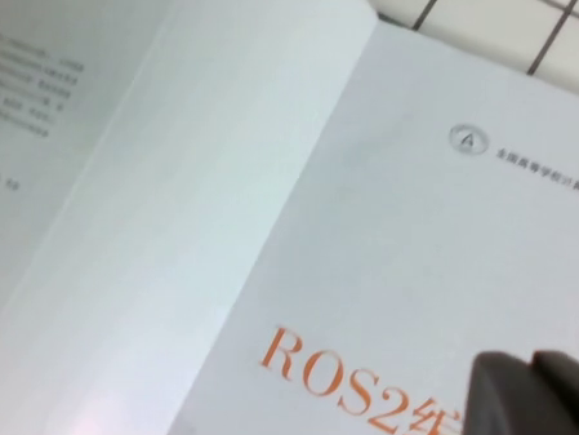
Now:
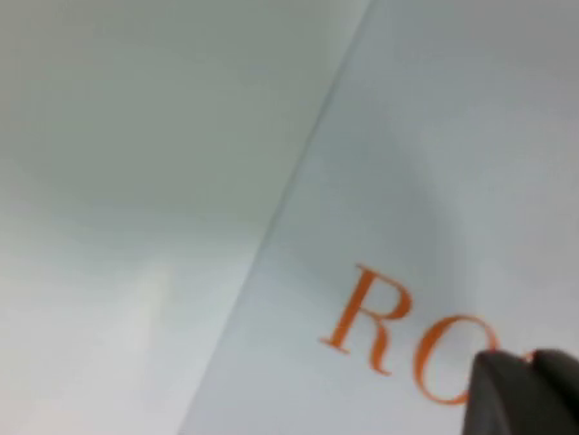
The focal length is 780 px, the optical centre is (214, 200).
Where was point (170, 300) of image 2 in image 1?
[175, 340]
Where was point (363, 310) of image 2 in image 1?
[278, 347]
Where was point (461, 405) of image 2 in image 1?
[325, 397]
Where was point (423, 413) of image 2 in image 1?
[307, 402]
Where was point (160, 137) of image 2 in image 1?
[177, 252]
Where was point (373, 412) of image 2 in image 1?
[281, 402]
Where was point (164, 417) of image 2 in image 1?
[165, 408]
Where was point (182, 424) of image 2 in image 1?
[175, 412]
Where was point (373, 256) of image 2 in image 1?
[285, 319]
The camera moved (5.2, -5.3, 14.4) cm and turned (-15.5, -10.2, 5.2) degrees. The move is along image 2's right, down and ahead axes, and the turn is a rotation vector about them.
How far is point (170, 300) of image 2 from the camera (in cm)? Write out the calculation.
In image 1: (175, 340)
Lens distortion: small
Corrected for the turn = (175, 340) rotated by (15.5, 10.2, -5.2) degrees = (318, 124)
Parallax in y = 124 − 300 = -176 px
Pixels from centre = 124 − 200 = -76 px
Depth = (focal length × move down − pixels from centre × move ahead) / parallax = (780 × (-5.3) − (-76) × 14.4) / (-176) = (-4134 − (-1094.4)) / (-176) = -3039.6 / (-176) = 17.3 cm
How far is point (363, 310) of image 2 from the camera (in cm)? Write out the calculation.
In image 1: (278, 347)
Lens distortion: small
Corrected for the turn = (278, 347) rotated by (15.5, 10.2, -5.2) degrees = (424, 122)
Parallax in y = 122 − 310 = -188 px
Pixels from centre = 122 − 200 = -78 px
Depth = (focal length × move down − pixels from centre × move ahead) / parallax = (780 × (-5.3) − (-78) × 14.4) / (-188) = (-4134 − (-1123.2)) / (-188) = -3010.8 / (-188) = 16.0 cm
